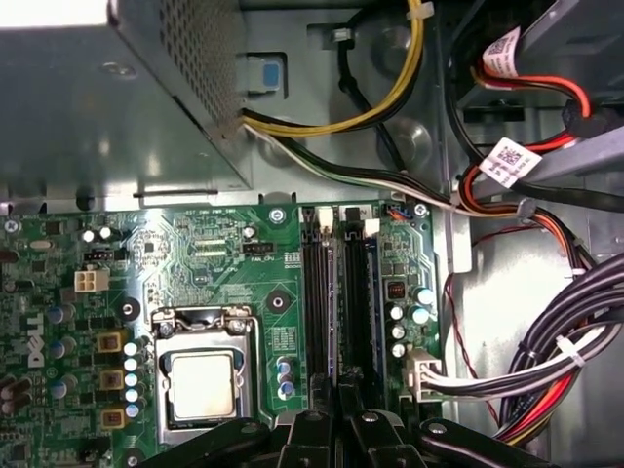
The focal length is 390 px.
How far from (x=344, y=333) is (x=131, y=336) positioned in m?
0.11

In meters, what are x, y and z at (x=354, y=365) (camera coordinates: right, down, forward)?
(0.021, 0.060, 0.182)

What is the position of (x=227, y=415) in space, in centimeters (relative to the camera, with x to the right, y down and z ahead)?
(-4.0, 8.6, 18.7)

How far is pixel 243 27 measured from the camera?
200 mm

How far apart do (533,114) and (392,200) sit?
0.09 meters

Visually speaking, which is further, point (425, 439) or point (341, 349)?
point (341, 349)

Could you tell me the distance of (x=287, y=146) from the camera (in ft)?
0.61

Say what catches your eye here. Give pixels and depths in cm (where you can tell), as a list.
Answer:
- motherboard (195, 254): 19.5 cm
- bundled cables (526, 370)

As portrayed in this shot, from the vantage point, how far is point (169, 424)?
0.611 ft

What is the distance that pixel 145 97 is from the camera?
0.08 m

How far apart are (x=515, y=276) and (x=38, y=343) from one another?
25.3 cm

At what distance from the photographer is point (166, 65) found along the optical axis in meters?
0.08

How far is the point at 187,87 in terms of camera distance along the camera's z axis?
91mm

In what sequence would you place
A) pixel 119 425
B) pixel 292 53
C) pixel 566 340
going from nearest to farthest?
1. pixel 566 340
2. pixel 119 425
3. pixel 292 53

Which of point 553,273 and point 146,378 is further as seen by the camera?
point 553,273

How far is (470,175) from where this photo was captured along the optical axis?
0.17 meters

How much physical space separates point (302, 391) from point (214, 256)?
80 millimetres

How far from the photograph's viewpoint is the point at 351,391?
0.424ft
